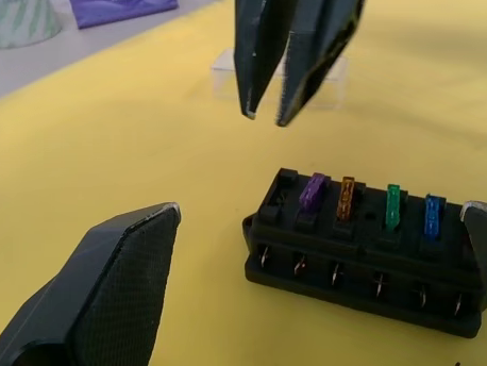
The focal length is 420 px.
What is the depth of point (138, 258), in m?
0.078
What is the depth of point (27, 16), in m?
0.422
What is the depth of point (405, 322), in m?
0.165
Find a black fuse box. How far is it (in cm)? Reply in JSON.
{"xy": [399, 273], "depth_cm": 15.7}
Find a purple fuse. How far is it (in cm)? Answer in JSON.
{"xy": [311, 196], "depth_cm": 17.2}
